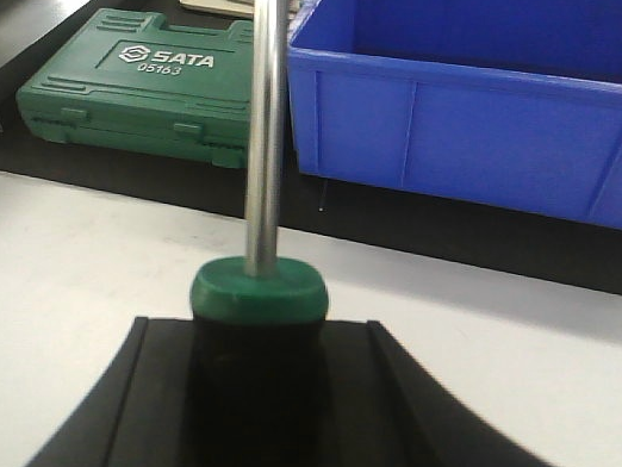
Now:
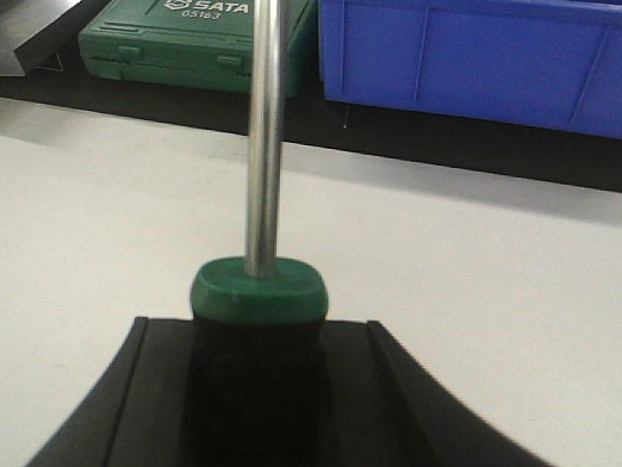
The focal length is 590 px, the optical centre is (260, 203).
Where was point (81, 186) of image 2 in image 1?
[10, 279]
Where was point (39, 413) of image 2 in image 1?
out of view
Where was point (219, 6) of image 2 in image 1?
[181, 58]
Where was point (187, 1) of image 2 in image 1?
[145, 52]
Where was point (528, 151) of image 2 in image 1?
[537, 245]
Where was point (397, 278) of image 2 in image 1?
hidden
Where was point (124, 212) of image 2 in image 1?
[56, 316]
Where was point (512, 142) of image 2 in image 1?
[519, 233]
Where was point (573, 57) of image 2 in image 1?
[593, 144]
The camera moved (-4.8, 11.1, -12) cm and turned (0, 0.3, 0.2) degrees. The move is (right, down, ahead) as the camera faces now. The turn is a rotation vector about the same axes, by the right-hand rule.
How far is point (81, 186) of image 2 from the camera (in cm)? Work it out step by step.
Same point in image 1: (10, 279)
Lens distortion: small
Without the rotation = (10, 279) rotated by (0, -0.3, -0.2) degrees = (7, 280)
Shift in y = 280 − 186 = 94 px
Pixels from centre = 280 − 203 = 77 px
Depth = (focal length × move down − pixels from centre × move ahead) / shift = (590 × 11.1 − 77 × (-12)) / 94 = (6549 − (-924)) / 94 = 7473 / 94 = 79.5 cm
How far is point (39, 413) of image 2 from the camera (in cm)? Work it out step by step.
Same point in image 1: out of view, so can't triangulate
Depth ≈ 55.7 cm
